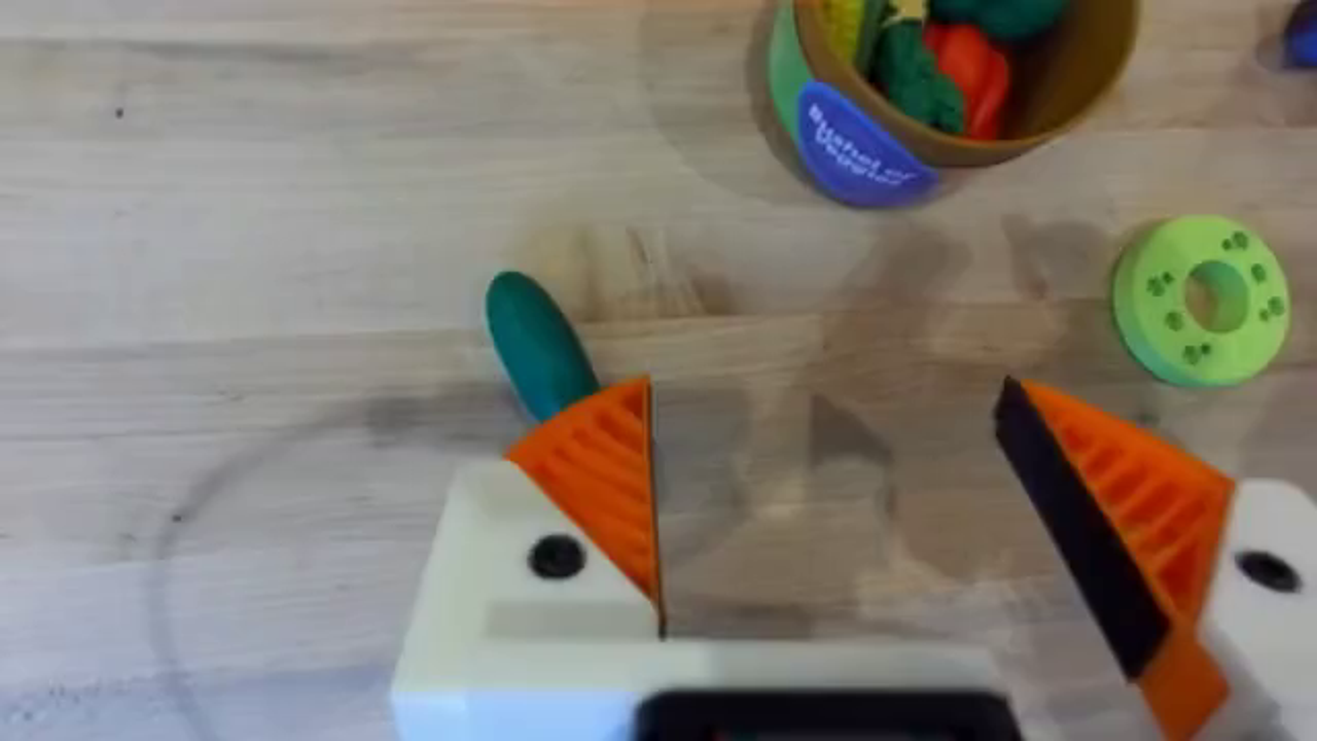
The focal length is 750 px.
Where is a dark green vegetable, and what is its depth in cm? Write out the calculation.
Location: (540, 344)
Endpoints: (500, 357), (568, 323)
Apparent size = sqrt((568 - 500)^2 + (357 - 323)^2) = 76 px
Physical size: about 3.2 cm
Distance from the camera = focal length * physical size / apparent size = 750 * 3.2 / 76 = 31.6 cm
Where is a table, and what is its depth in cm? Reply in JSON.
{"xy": [245, 206], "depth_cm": 33.1}
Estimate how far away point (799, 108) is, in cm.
32.2
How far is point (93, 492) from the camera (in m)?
0.310
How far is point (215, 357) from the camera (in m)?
0.323
